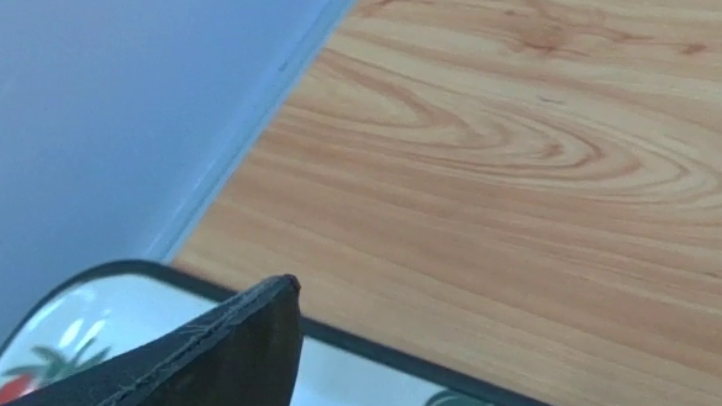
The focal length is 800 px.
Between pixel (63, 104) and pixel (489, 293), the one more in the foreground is pixel (489, 293).
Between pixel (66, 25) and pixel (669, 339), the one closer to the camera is pixel (669, 339).
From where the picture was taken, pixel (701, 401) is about 24.9 cm away.
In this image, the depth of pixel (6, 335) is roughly 37.7 cm.
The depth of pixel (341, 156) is 36.8 cm.
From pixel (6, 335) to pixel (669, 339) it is 27.8 cm.
